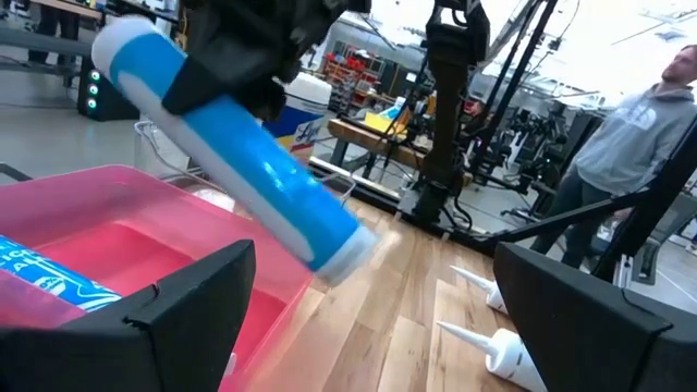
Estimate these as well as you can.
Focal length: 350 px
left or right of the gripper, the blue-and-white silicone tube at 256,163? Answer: I'm going with left.
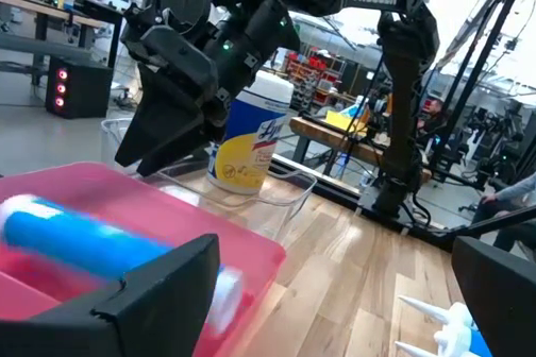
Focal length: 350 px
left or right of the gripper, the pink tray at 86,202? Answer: I'm going with left.
